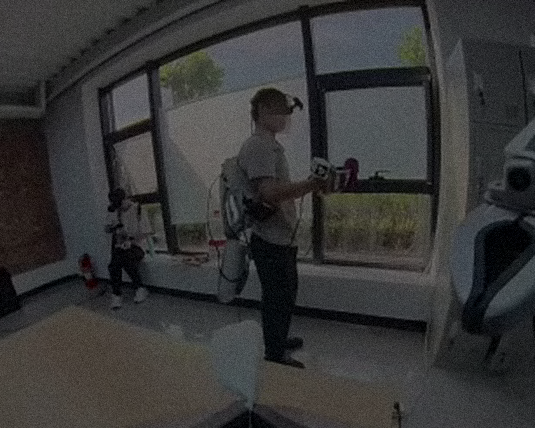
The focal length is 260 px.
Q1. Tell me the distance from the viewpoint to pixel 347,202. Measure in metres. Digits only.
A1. 2.22

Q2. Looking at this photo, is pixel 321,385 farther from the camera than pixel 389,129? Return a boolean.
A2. False

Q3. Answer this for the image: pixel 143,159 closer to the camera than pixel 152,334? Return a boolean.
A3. False

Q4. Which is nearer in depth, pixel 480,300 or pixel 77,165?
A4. pixel 480,300

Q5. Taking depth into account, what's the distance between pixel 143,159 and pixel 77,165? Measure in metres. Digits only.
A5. 1.00

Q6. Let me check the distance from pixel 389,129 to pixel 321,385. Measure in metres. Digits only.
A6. 2.09

